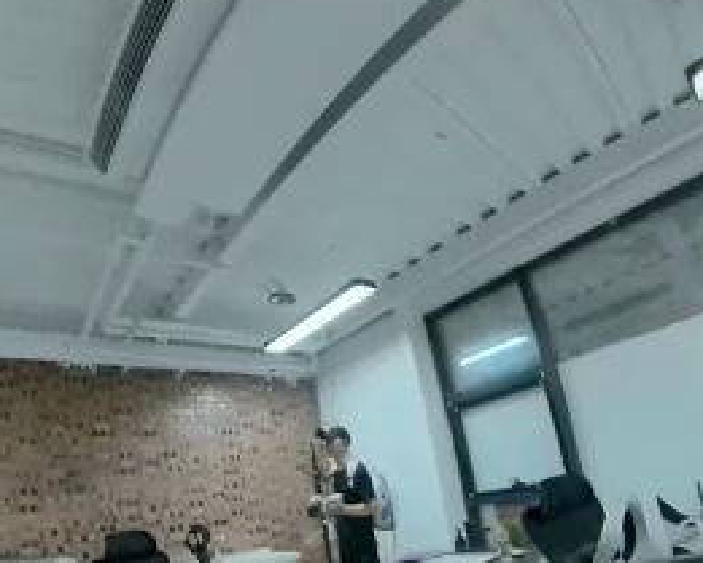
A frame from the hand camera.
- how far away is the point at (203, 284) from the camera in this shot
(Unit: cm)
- 294.7cm
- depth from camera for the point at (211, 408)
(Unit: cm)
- 378.1cm
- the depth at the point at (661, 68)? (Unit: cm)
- 205.5cm
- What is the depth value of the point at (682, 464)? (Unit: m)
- 2.041m
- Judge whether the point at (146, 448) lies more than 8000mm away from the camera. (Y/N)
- N
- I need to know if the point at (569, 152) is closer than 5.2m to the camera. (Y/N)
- Y
